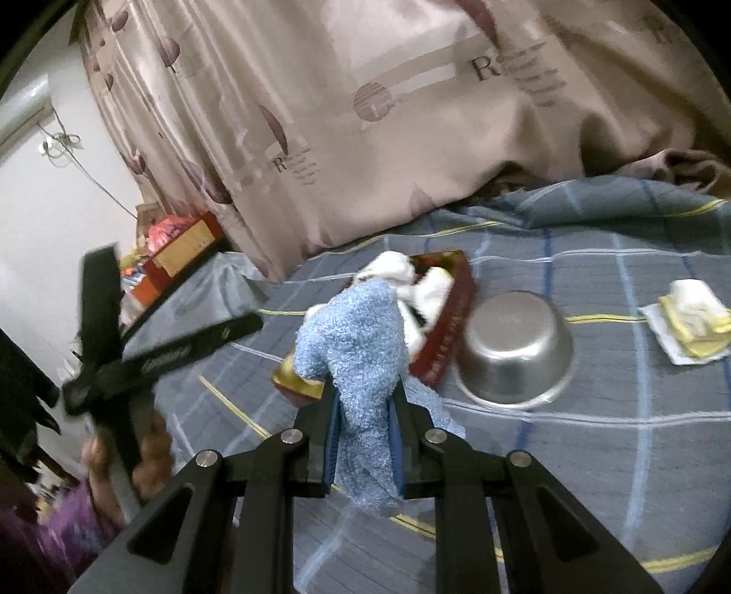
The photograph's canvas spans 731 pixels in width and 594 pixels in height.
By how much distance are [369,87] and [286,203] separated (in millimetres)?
409

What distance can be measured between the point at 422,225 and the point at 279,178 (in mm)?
416

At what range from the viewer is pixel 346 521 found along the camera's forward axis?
182mm

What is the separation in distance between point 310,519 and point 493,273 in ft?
1.146

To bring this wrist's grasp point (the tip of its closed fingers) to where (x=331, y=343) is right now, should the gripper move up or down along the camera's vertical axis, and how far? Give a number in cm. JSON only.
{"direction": "up", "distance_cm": 2.4}

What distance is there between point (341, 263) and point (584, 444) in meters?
0.558

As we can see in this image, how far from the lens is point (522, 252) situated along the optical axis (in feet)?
1.102

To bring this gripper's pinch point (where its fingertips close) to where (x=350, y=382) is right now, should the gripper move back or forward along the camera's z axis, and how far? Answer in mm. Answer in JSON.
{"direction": "back", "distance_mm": 27}

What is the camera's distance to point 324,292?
0.553 m

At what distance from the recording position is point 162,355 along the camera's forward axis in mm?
138

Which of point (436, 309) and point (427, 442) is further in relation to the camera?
point (436, 309)

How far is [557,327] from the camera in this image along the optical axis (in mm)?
190

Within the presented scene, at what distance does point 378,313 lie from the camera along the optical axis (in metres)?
0.107

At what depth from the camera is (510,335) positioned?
8.13 inches

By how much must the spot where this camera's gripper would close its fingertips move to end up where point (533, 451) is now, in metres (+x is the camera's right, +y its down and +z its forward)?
(0.122, 0.066, 0.029)

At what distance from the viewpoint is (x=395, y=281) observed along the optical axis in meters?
0.322

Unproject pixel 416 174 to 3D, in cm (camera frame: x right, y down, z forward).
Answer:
(9.5, -24.3, 45.3)

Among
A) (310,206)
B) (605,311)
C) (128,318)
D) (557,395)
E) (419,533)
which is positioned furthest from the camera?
(128,318)

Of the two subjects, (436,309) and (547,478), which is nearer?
(547,478)

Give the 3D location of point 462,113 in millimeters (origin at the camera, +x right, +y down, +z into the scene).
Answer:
(159, -317, 350)

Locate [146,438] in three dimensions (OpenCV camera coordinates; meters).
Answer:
(-0.164, 0.097, 0.149)

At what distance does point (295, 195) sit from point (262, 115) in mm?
237

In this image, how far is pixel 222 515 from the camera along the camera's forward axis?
5.4 centimetres

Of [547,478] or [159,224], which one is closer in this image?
[547,478]

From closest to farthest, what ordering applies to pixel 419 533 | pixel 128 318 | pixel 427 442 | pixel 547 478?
pixel 547 478, pixel 427 442, pixel 419 533, pixel 128 318

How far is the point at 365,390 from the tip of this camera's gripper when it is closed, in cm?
3.0

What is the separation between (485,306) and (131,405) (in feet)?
0.999
